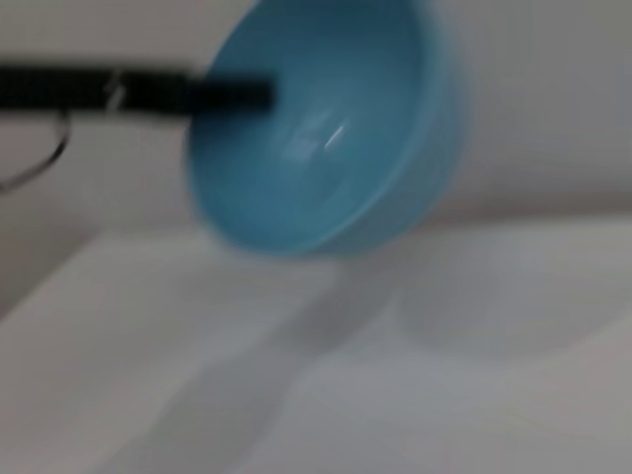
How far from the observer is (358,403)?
34.3 centimetres

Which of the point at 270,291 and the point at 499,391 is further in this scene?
the point at 270,291

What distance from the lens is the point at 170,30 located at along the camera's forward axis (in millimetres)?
476

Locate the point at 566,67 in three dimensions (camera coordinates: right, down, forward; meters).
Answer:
(0.140, -0.098, 0.347)

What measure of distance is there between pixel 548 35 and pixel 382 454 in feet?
0.804

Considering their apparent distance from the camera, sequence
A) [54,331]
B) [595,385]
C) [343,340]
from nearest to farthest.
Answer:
1. [595,385]
2. [343,340]
3. [54,331]

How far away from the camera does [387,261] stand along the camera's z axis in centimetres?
45.2

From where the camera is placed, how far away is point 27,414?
0.497 metres

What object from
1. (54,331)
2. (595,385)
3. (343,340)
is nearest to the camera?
(595,385)

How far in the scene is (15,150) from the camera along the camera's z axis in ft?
2.184

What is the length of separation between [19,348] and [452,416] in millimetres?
475

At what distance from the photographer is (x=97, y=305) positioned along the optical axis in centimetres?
60.7

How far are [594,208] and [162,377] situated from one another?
332mm

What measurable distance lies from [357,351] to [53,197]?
1.549ft

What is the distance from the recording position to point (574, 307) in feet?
1.117

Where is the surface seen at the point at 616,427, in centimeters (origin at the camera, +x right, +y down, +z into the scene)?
(13.3, 8.5, 27.3)

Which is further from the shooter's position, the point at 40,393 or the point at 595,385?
the point at 40,393

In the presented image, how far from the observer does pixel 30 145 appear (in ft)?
2.140

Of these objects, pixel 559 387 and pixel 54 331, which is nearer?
pixel 559 387

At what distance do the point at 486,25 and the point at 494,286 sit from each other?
159 mm

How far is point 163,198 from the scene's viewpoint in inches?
24.99

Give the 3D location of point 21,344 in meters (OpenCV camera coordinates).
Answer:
(-0.307, 0.108, 0.615)

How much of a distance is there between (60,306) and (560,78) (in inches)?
21.13
